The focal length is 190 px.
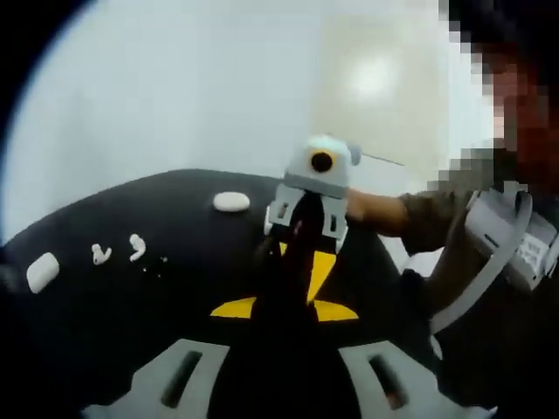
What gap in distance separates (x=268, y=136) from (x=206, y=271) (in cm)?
60.5

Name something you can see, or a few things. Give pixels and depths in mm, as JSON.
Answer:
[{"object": "worktop", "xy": [175, 305], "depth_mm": 110}]

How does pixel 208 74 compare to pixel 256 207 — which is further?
pixel 208 74

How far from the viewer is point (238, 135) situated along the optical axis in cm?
66.0

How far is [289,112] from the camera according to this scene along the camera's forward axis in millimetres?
609

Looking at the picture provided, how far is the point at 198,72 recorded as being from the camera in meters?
0.55

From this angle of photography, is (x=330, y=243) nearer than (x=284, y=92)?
Yes

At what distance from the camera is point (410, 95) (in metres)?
0.50

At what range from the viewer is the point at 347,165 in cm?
18.3

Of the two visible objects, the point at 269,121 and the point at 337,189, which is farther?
the point at 269,121

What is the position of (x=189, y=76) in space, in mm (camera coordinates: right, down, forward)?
(-388, -556, 514)

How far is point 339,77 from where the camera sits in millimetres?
528

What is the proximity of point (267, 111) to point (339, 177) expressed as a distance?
22.06 inches

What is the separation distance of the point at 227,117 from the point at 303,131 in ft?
1.00

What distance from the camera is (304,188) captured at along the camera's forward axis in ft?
0.68

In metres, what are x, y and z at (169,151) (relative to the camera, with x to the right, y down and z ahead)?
(-0.455, -0.248, 0.596)

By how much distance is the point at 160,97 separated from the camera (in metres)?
0.44

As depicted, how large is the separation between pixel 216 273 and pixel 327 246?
4.17 inches
